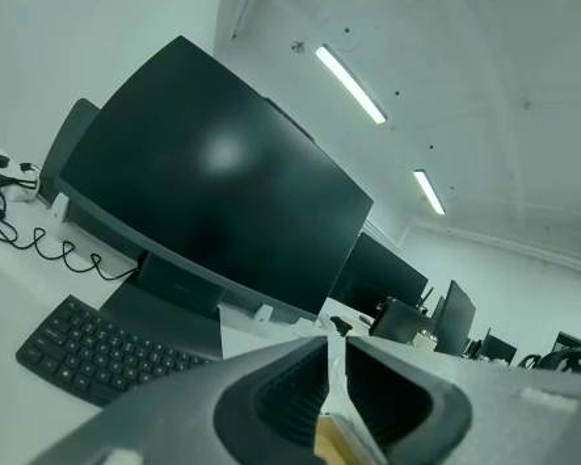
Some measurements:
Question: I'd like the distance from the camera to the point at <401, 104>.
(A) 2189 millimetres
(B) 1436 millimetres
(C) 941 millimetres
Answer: (A) 2189 millimetres

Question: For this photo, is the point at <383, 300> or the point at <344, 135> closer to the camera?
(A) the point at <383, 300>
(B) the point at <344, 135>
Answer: (A) the point at <383, 300>

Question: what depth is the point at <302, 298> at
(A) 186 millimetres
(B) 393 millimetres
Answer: (B) 393 millimetres

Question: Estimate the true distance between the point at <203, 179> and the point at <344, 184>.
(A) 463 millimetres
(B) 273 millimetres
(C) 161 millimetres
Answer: (B) 273 millimetres

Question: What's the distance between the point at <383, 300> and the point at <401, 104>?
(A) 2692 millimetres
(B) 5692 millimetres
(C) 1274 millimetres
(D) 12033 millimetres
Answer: (A) 2692 millimetres

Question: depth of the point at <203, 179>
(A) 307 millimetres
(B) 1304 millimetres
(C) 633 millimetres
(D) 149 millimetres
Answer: (A) 307 millimetres

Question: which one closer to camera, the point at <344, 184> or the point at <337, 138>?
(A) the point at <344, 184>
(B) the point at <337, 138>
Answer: (A) the point at <344, 184>

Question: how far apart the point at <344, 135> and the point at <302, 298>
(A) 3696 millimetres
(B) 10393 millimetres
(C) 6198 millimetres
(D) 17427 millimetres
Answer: (A) 3696 millimetres

